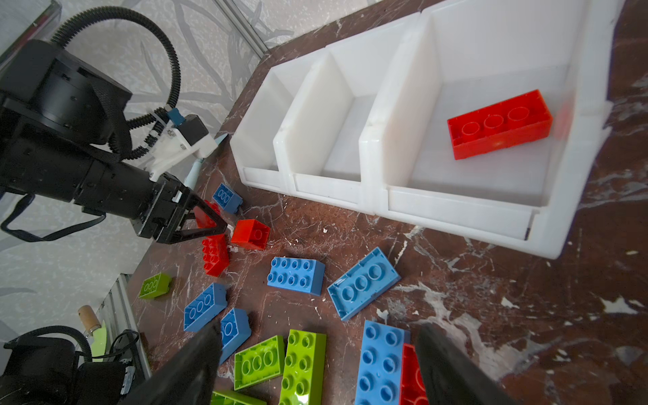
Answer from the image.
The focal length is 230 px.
Which way, left or right, should the robot turn its wrist to bring the blue lego at (206, 307) to the middle of the picture?
left
Would nudging the red lego at (511, 123) leftward in the camera's view give it more room from the blue brick at (372, 276)?
no
Excluding the object nearer the right edge of the view, which one remains, the blue lego at (206, 307) or the red lego at (511, 123)?
the blue lego
Which arrow key, right or left, moves a cursor on this image from the lime green brick at (260, 360) toward the blue brick at (372, 276)?
right
